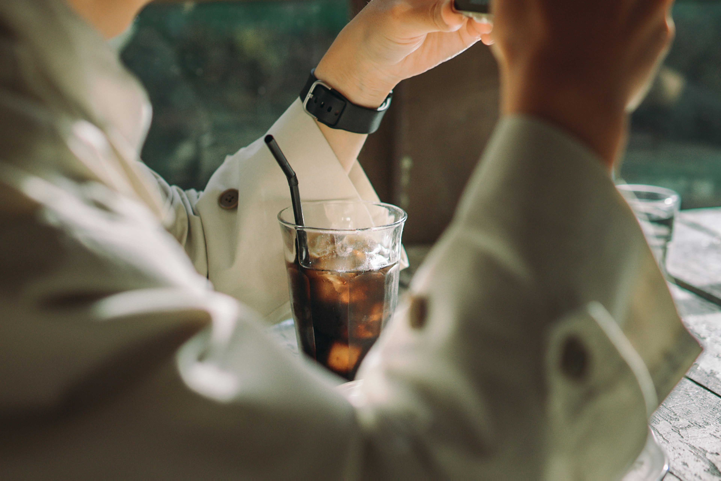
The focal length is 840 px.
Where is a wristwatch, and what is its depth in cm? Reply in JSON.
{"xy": [339, 108], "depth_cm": 62.7}
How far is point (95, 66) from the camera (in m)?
0.373
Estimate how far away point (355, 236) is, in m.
0.531
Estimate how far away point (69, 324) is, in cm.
33.3
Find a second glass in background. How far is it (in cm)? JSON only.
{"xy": [654, 215], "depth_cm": 79.1}
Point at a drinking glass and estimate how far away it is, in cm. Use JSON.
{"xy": [342, 277], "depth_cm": 53.3}
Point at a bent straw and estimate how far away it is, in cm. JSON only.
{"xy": [293, 195], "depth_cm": 56.4}
